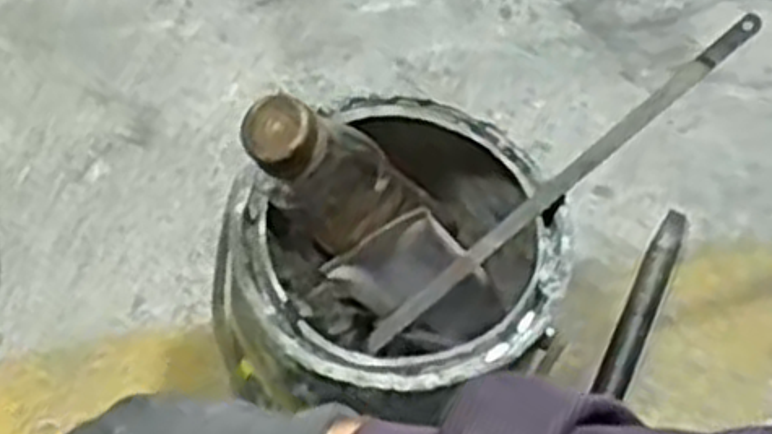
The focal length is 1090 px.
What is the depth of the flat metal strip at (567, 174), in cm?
52.0
